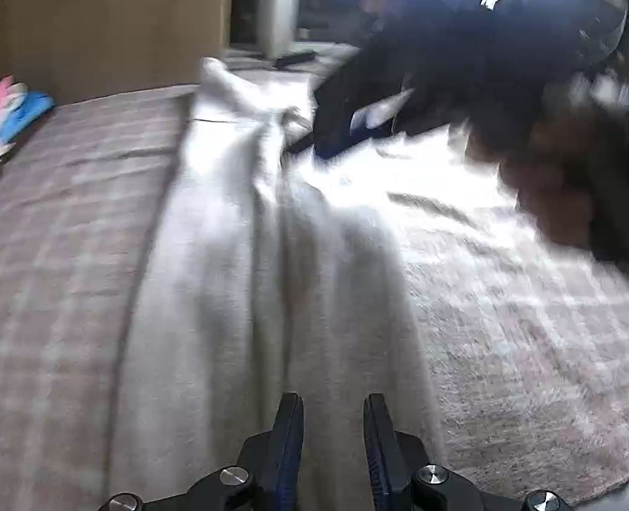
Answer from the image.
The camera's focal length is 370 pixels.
deeper object, the spot at 575,318 vs the spot at 61,136 = spot at 61,136
est. distance the spot at 80,126 to the spot at 313,460 (m) = 0.443
foreground pick, the spot at 313,460 vs the spot at 80,126 = spot at 313,460
estimated depth of the spot at 81,266 (m) = 0.228
lens-to-spot at 539,377 distance (m) = 0.188
range the spot at 575,318 to the spot at 539,377 (m) = 0.075
